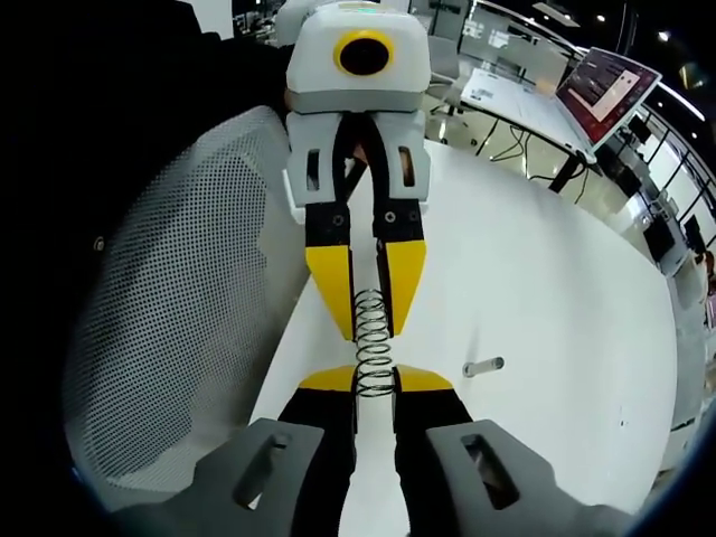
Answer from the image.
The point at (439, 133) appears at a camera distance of 184 cm.
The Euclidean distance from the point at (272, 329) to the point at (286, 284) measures 6 cm.
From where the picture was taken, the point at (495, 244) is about 31 cm away.
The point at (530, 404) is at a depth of 19 cm.
